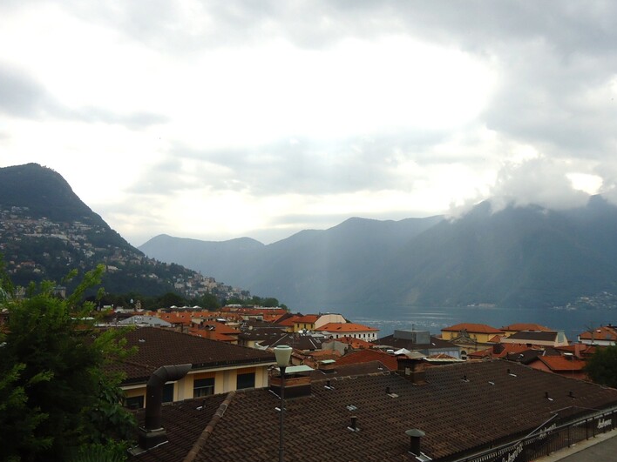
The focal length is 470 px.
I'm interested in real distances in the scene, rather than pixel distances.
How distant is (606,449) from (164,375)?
12.5 m

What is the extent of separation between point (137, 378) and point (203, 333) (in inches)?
1515

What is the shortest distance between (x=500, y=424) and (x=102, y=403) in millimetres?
12203

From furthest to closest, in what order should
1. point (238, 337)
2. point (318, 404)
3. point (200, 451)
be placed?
1. point (238, 337)
2. point (318, 404)
3. point (200, 451)

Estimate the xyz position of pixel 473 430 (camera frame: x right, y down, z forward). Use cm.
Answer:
(486, 589, 1355)

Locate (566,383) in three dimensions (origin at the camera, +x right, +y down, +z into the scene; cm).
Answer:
(1176, 697, 2082)

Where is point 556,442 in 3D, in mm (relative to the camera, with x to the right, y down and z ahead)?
(7225, 6185, 13296)

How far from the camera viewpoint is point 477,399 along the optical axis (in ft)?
53.5

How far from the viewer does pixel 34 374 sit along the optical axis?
540 cm

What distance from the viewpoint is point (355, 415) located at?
1319 centimetres

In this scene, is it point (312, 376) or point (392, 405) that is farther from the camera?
point (312, 376)

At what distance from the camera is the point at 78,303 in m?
7.01

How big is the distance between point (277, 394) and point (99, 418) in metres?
7.21

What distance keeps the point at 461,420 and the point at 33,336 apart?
12.5 meters

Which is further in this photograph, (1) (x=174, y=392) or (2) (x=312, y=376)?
(2) (x=312, y=376)

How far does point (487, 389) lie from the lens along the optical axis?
17749 mm

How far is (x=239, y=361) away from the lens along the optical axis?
66.7 ft

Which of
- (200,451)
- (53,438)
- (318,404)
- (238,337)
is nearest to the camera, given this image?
(53,438)

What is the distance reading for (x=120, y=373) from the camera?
22.6 ft

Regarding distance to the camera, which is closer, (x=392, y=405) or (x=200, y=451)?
(x=200, y=451)

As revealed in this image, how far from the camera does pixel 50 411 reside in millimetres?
5388

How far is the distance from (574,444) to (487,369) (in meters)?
6.97

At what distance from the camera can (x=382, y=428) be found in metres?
12.6
